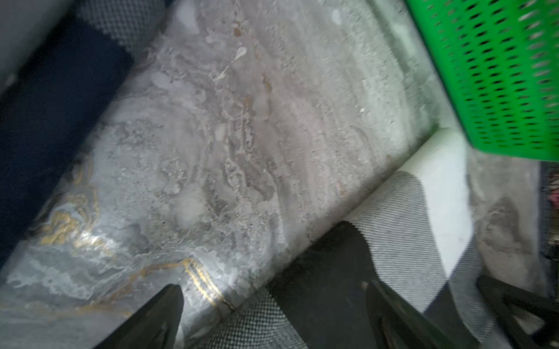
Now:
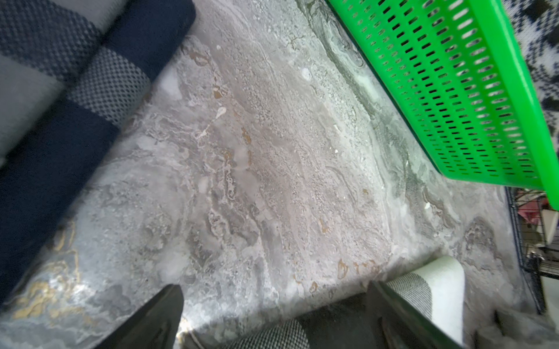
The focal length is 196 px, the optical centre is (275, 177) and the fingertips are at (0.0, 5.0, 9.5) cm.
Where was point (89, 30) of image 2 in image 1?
out of view
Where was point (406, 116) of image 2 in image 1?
[443, 77]
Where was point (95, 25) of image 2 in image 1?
out of view
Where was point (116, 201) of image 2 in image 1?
[132, 140]
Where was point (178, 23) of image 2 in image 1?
out of view
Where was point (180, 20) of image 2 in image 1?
out of view
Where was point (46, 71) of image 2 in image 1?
out of view
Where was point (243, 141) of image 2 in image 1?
[263, 89]
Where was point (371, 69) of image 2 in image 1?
[411, 17]
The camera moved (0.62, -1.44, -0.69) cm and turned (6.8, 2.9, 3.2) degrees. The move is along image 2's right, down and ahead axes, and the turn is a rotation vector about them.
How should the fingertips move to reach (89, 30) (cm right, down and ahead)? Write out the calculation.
In image 1: out of view, so can't triangulate
Depth by eye ~ 9.2 cm
Right of the camera ~ -8.8 cm
Down from the camera ~ -6.5 cm
Offset = (right, down, depth) - fingertips = (-8.8, -6.5, 9.2) - (0.0, 5.0, 9.5) = (-8.8, -11.5, -0.3) cm
Between the fingers? no
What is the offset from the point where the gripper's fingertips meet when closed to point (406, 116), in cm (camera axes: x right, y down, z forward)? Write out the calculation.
In image 1: (443, 77)
Lens distortion: small, but non-square pixels can throw off triangulation
Depth by eye ~ 21.9 cm
Right of the camera ~ 14.7 cm
Down from the camera ~ -6.5 cm
Offset = (right, down, depth) - fingertips = (14.7, -6.5, 21.9) - (0.0, 5.0, 9.5) = (14.7, -11.5, 12.4) cm
Between the fingers? no
